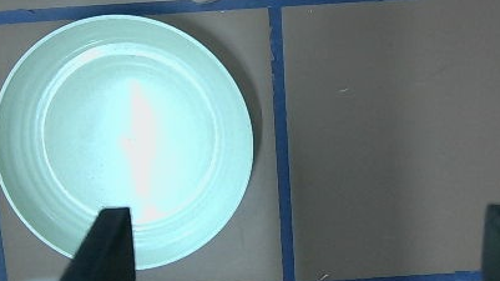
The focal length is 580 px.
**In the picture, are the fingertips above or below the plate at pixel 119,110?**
below

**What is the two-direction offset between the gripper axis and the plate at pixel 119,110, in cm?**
left by 13.3, down by 4.9

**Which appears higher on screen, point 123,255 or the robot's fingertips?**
the robot's fingertips

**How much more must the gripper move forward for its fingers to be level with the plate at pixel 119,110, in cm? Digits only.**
29.3

